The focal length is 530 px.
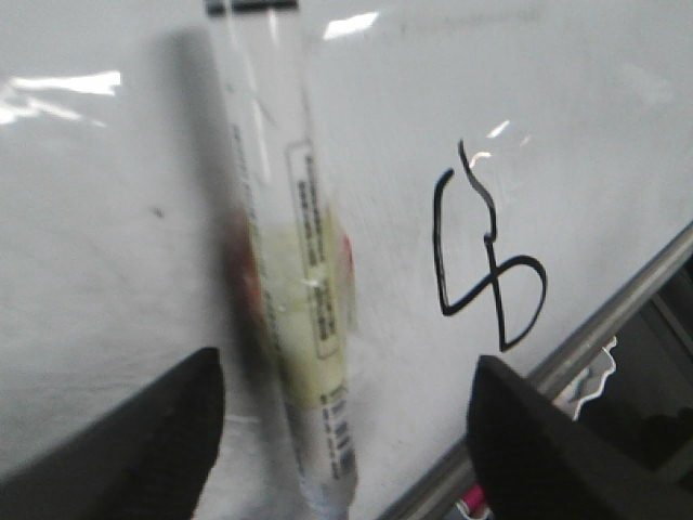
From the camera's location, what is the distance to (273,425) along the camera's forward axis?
129 mm

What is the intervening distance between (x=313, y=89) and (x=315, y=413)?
6.9 cm

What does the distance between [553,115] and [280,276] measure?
13.3 centimetres

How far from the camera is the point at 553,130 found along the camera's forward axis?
19.1 centimetres

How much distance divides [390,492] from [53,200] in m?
0.131

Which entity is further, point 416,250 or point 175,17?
point 416,250

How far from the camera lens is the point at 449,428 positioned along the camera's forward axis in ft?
0.601

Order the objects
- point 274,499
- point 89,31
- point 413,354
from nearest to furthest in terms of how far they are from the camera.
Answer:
point 89,31 < point 274,499 < point 413,354

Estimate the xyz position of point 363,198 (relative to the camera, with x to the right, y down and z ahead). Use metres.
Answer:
(0.004, -0.010, 0.130)

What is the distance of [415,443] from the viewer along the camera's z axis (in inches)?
6.68

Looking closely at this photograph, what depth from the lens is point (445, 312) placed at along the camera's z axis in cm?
16.9

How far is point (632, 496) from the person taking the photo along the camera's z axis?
68 mm

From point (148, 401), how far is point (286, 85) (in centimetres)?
5.6

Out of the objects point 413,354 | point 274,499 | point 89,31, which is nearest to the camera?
point 89,31

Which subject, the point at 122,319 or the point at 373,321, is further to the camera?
the point at 373,321

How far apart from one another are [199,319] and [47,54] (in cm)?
5.5

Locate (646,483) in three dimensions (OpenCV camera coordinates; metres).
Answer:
(0.040, 0.033, 0.072)

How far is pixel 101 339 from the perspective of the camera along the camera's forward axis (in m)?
0.098

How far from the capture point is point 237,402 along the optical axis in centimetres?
12.1

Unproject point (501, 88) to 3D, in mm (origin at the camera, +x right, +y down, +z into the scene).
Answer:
(46, -45, 160)

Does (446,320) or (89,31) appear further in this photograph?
(446,320)

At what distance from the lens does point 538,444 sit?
0.084 meters

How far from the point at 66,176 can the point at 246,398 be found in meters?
0.062
